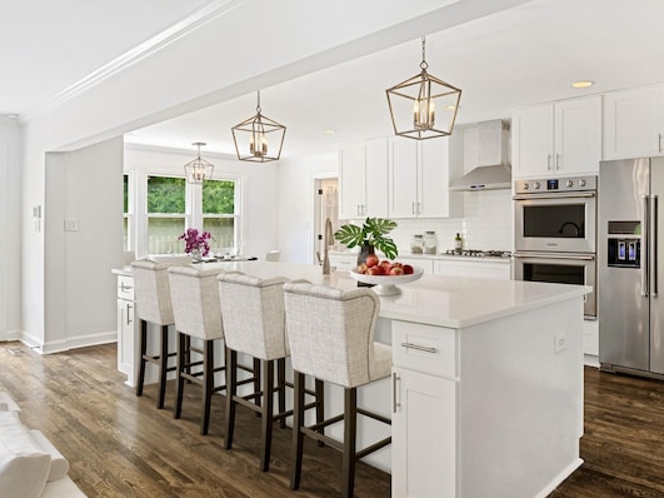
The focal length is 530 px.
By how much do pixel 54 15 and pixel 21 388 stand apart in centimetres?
285

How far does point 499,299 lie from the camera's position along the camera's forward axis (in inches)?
97.0

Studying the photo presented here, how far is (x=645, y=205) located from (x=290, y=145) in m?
4.77

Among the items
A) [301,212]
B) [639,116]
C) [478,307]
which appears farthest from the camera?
[301,212]

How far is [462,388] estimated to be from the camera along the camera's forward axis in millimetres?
2025

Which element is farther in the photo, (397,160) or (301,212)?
(301,212)

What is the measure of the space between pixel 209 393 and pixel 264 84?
6.09 feet

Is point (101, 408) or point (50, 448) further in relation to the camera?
point (101, 408)

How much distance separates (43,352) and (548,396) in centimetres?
498

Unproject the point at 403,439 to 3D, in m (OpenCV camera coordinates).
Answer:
(0.30, 0.79, 2.21)

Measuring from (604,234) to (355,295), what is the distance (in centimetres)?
322

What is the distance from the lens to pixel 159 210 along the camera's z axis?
8.27 m

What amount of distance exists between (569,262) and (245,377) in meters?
3.07

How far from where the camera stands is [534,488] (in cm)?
244

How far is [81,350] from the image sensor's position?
5652 mm

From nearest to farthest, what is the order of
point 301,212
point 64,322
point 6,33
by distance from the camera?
1. point 6,33
2. point 64,322
3. point 301,212

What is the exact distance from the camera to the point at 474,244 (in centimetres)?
642

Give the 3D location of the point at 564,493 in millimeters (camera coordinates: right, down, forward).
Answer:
(1117, 1174, 2527)

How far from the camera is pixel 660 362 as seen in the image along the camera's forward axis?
13.9 feet

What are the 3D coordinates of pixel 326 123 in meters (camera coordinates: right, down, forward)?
(-0.05, -1.42, 6.03)

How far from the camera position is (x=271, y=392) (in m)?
2.88

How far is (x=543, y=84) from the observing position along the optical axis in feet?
14.2

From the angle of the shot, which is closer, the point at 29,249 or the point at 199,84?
the point at 199,84
